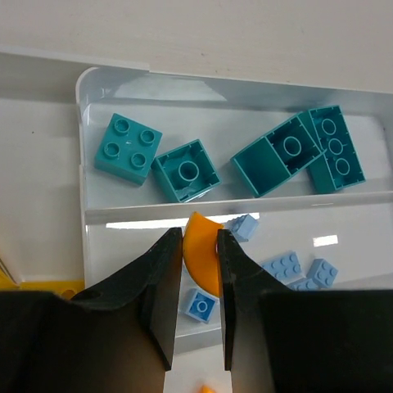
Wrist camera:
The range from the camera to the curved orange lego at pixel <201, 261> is 15cm.
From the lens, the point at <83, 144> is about 20cm away.
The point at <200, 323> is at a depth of 20cm.
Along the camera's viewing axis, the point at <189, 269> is 15cm out.
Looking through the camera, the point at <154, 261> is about 10cm away.
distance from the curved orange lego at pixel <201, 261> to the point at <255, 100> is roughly 14cm
